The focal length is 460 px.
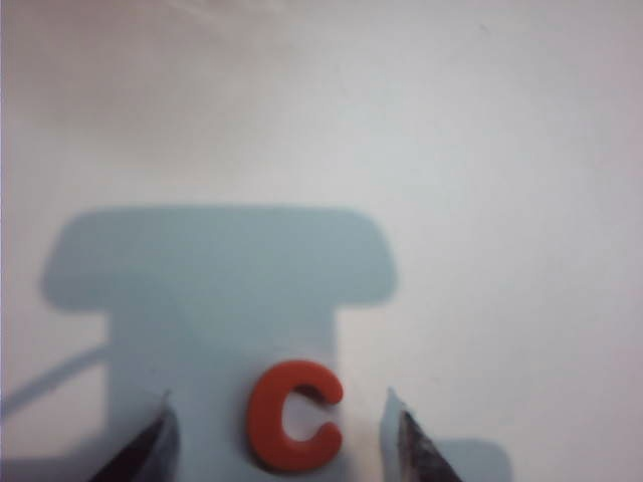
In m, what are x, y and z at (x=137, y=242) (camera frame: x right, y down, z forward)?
(-0.045, 0.001, 0.109)

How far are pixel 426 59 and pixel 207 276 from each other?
83 millimetres

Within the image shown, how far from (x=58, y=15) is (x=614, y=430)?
6.96 inches

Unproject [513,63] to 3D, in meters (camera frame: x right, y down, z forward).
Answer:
(0.053, -0.050, 0.130)

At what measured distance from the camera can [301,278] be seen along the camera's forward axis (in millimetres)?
113

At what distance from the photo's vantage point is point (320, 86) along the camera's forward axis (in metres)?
0.122

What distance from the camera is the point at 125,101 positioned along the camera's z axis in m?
0.114

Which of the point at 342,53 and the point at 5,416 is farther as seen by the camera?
the point at 342,53

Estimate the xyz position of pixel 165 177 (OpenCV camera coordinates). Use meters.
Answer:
(-0.040, -0.015, 0.113)

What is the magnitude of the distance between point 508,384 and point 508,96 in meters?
0.077

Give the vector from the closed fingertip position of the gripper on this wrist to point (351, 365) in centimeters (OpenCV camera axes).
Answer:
(1.5, -0.7, 1.5)

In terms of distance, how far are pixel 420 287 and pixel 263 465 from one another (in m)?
0.056

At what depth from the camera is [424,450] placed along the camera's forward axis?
84 millimetres

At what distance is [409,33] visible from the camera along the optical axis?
128 millimetres

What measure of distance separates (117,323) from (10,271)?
27mm

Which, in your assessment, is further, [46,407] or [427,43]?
[427,43]

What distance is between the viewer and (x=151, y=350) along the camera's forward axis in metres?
0.106

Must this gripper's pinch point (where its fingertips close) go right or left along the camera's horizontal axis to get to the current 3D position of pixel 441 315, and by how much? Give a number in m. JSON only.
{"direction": "right", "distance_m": 0.038}

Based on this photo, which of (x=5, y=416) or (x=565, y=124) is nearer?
(x=5, y=416)

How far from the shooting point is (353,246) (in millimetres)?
116

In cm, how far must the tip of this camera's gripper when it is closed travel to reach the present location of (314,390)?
1.5

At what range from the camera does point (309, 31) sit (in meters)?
0.124

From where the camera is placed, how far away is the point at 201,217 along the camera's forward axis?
11.2cm
